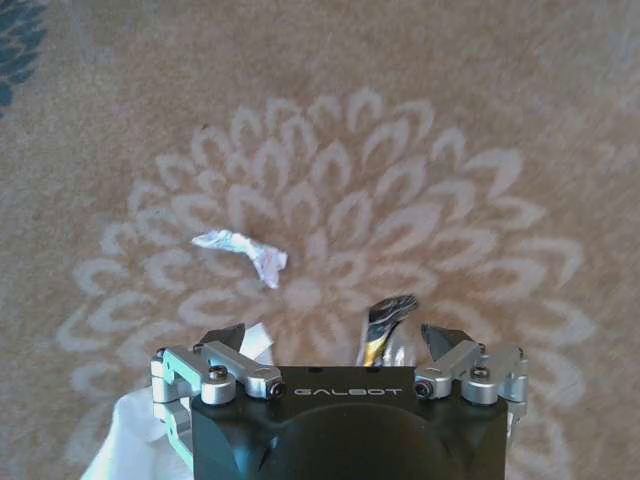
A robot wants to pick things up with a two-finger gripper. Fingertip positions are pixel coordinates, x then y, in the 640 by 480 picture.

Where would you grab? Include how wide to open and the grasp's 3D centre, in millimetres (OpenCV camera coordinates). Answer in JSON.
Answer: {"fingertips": [[235, 266], [258, 230]], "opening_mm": 39, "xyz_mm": [-62, 5, 360]}

